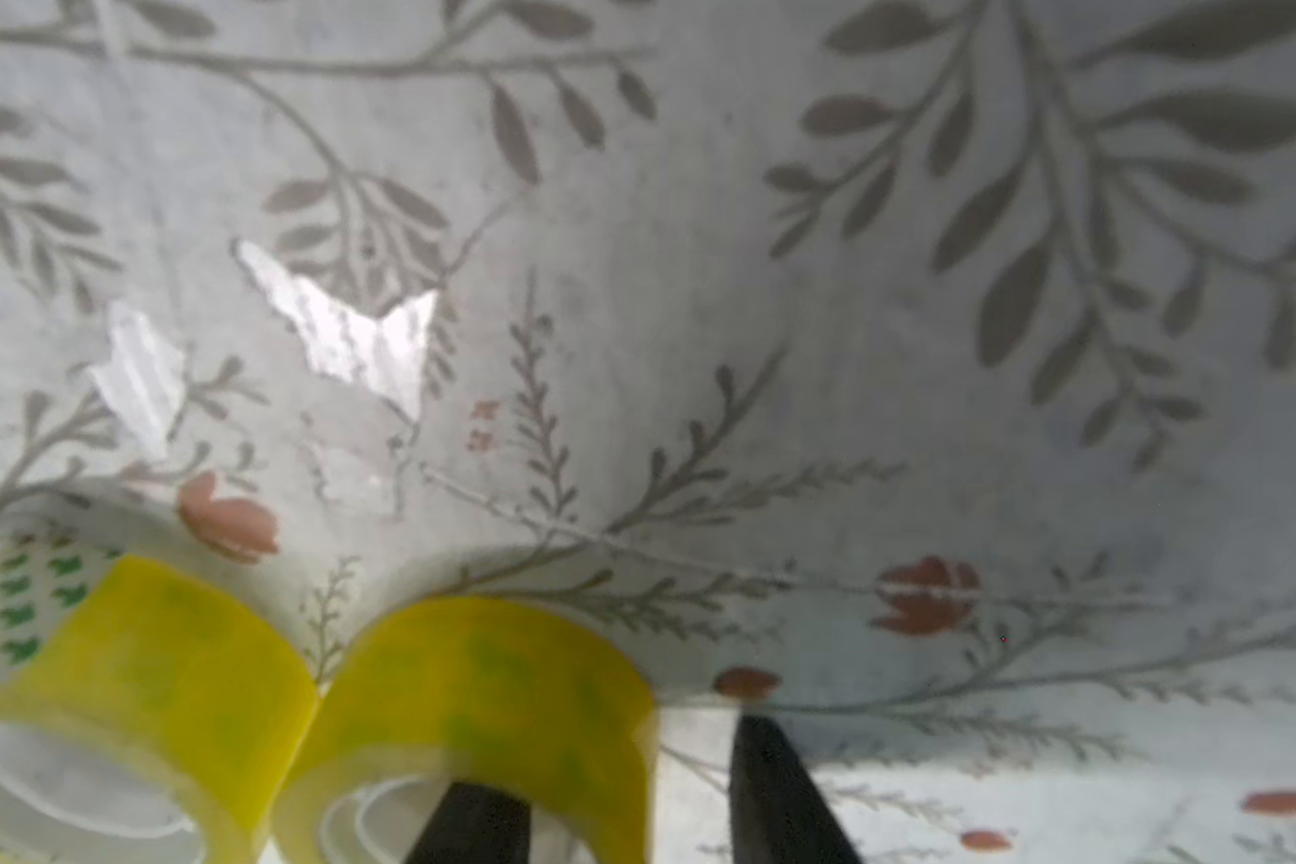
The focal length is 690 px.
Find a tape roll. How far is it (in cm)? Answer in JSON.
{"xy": [486, 693], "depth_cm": 7.9}
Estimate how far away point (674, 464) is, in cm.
7.2
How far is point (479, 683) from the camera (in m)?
0.08
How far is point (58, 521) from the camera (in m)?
0.09
